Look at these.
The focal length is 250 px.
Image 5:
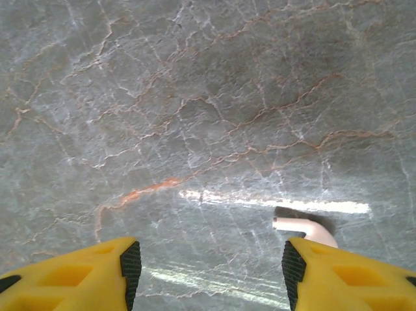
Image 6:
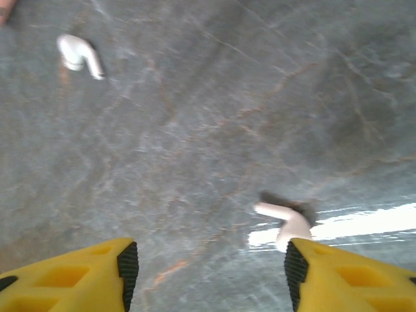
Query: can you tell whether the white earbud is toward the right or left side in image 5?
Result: right
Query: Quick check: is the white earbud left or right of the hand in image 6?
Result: left
